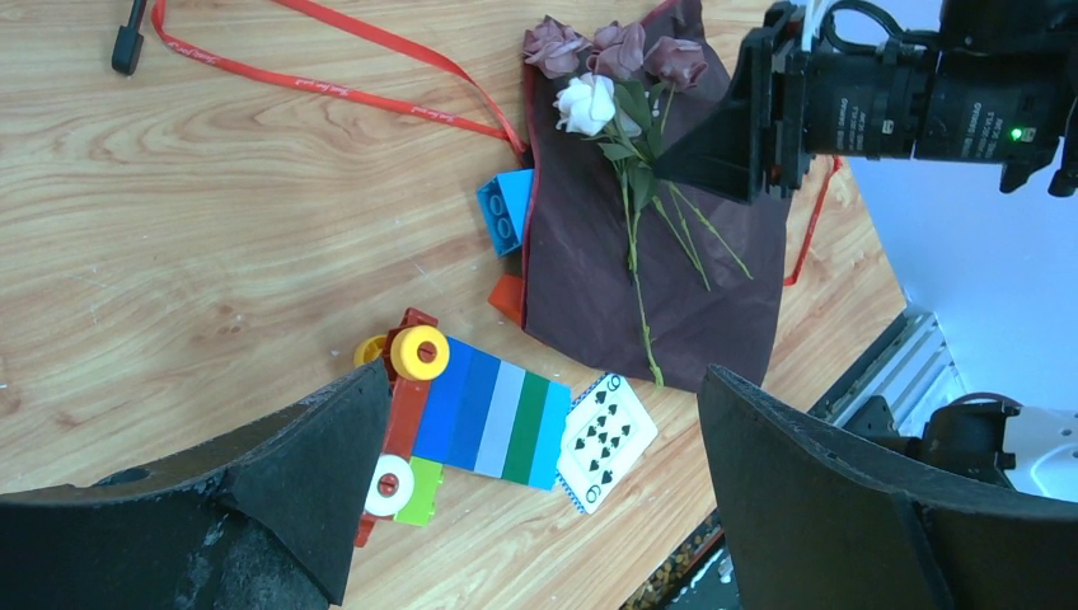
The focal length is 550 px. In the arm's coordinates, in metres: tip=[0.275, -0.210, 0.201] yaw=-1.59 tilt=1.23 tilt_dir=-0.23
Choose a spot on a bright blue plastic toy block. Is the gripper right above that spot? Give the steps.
Bright blue plastic toy block: pixel (506, 191)
Where the gripper would land: (367, 422)
Gap right in the image: about 0.064 m
Gap up in the image: about 0.145 m
Image right, in the arm's axes = (cos(yaw), sin(yaw)) = (cos(-1.59), sin(-1.59)) = (-0.019, -1.000)
Image up, in the arm's axes = (-sin(yaw), cos(yaw)) = (1.000, -0.019)
Move = gap right * image right + gap up * image up = 0.064 * (-0.019, -1.000) + 0.145 * (1.000, -0.019) = (0.144, -0.067) m
New position = tip + move = (0.275, -0.210) + (0.144, -0.067) = (0.419, -0.277) m
Length of the move = sqrt(0.144^2 + (-0.067)^2) = 0.159 m
Lined up (within 0.02 m)? 0.159 >= 0.02, so no
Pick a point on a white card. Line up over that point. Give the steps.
White card: pixel (612, 431)
Where the gripper would land: (367, 422)
Gap right in the image: about 0.174 m
Gap up in the image: about 0.002 m
Image right, in the arm's axes = (cos(yaw), sin(yaw)) = (cos(-1.59), sin(-1.59)) = (-0.019, -1.000)
Image up, in the arm's axes = (-sin(yaw), cos(yaw)) = (1.000, -0.019)
Move = gap right * image right + gap up * image up = 0.174 * (-0.019, -1.000) + 0.002 * (1.000, -0.019) = (-0.001, -0.174) m
New position = tip + move = (0.275, -0.210) + (-0.001, -0.174) = (0.274, -0.384) m
Length of the move = sqrt((-0.001)^2 + (-0.174)^2) = 0.174 m
Lined up already (within 0.02 m)? 0.174 >= 0.02, so no
